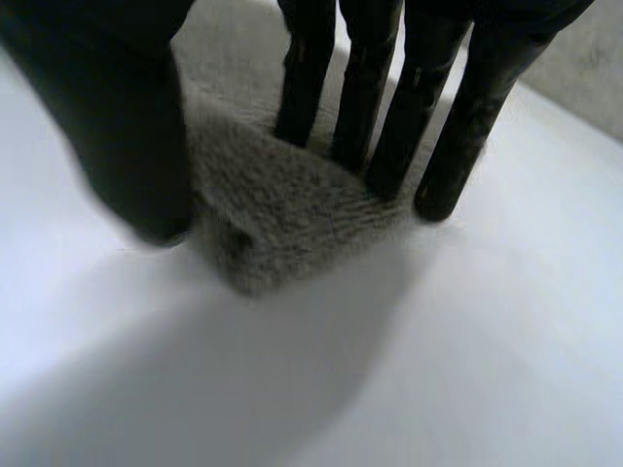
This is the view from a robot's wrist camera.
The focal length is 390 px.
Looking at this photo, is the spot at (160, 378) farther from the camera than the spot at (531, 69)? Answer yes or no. no
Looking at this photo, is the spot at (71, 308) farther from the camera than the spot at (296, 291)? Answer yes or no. no
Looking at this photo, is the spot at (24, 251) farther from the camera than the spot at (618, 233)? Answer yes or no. no
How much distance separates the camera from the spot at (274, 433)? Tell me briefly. 108mm or so.
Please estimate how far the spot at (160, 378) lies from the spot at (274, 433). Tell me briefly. About 36mm, straight-line.
